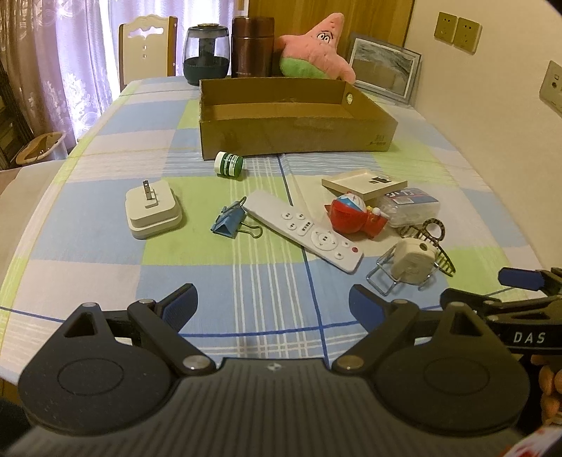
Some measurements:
Between point (x=300, y=231) and point (x=280, y=172), the one lying at greater depth is point (x=280, y=172).
In the real scene, point (x=429, y=247) and point (x=280, y=172) are separated by 22.8 centimeters, point to point.
Between point (x=429, y=247) and point (x=459, y=162), the one more in the foreground is point (x=429, y=247).
The distance from the camera to point (x=93, y=297) minus the distance to point (x=395, y=333) comes out to 14.1 centimeters.
The depth at point (x=417, y=242) is 23.7 centimeters.
Going straight from point (x=417, y=242) to point (x=395, y=333) covers 19.7 centimeters.
